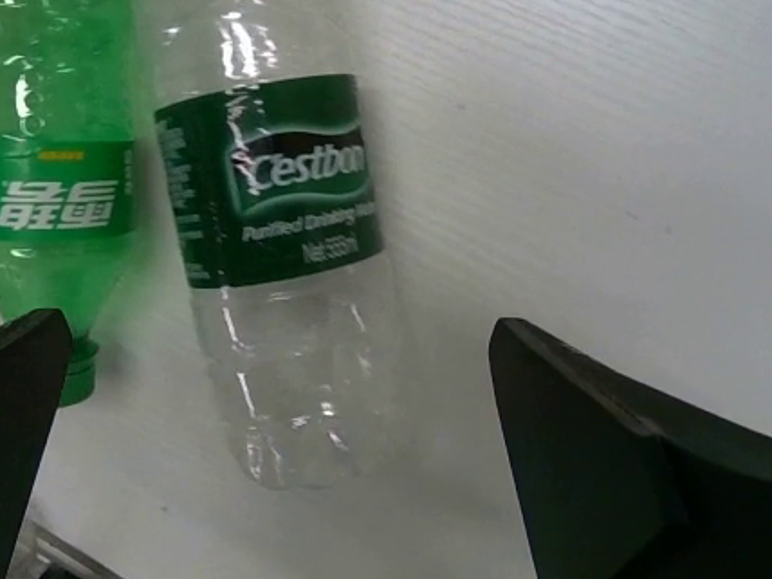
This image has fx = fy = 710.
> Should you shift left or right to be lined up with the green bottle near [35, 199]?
left
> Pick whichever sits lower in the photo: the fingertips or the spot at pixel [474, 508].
The spot at pixel [474, 508].
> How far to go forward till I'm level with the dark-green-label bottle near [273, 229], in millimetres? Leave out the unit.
47
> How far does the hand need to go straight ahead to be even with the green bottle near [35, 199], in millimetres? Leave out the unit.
67
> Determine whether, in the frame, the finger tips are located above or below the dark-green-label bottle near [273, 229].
Below.
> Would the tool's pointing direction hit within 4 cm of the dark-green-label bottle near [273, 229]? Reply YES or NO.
YES.
